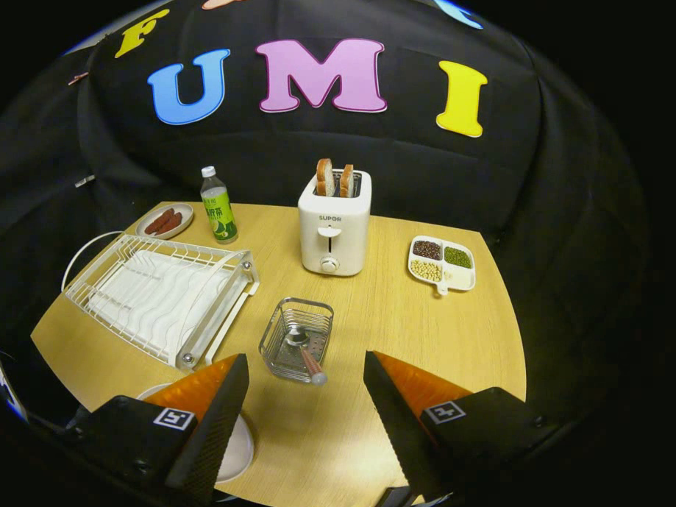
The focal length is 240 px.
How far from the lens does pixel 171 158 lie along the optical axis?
2.075ft

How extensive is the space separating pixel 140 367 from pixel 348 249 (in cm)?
42.7

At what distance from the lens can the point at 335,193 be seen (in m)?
0.442

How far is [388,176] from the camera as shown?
2.182 ft

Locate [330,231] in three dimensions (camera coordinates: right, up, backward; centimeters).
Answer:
(-1.1, 3.9, -36.5)

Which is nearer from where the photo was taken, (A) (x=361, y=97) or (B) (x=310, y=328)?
(B) (x=310, y=328)

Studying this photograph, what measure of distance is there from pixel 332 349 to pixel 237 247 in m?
0.343

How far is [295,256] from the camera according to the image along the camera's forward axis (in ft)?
1.613

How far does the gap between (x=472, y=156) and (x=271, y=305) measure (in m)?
0.716

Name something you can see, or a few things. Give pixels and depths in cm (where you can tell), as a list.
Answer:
- white wire dish rack (162, 294)
- round table (462, 341): 33.2 cm
- green-labelled bottle (218, 205): 45.3 cm
- white toaster (334, 227): 37.0 cm
- white plate (238, 449)
- small wire basket (297, 340)

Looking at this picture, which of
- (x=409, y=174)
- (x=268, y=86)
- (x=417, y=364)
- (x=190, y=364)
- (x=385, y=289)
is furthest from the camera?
(x=409, y=174)

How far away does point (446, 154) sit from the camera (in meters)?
0.601

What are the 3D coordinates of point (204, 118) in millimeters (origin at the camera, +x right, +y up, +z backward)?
(-382, 479, -539)

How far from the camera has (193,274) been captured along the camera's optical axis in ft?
1.363

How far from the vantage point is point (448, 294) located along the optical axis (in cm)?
41.4

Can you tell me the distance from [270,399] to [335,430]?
0.097 metres

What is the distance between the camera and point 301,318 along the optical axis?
312 mm

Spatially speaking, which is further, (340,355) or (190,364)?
(340,355)
